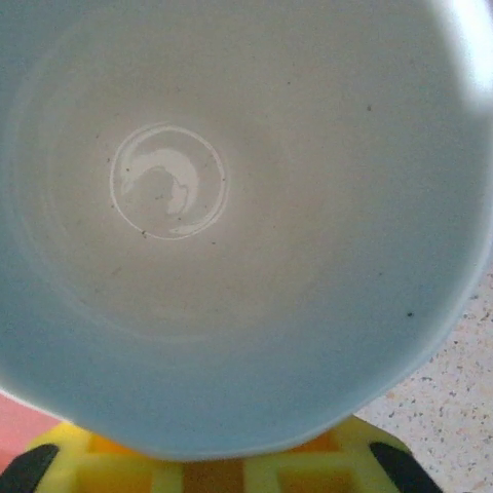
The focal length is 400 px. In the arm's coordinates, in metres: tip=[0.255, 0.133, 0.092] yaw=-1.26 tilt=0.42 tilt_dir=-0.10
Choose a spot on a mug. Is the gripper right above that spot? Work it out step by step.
Mug: at (192, 225)
Going straight down, the gripper lands at: (179, 317)
Gap right in the picture ≈ 0.004 m
Gap up in the picture ≈ 0.040 m
Picture right, in the arm's axes = (cos(yaw), sin(yaw)) = (cos(-1.26), sin(-1.26)) = (0.306, -0.952)
Picture up, in the arm's axes = (-sin(yaw), cos(yaw)) = (0.952, 0.306)
Move = gap right × picture right + gap up × picture up = 0.004 × (0.306, -0.952) + 0.040 × (0.952, 0.306) = (0.039, 0.008) m
Target = tip + move = (0.255, 0.133) + (0.039, 0.008) = (0.294, 0.141) m
Distance to move = √(0.039² + 0.008²) = 0.040 m
Lined up (within 0.02 m)? 0.040 ≥ 0.02, so no
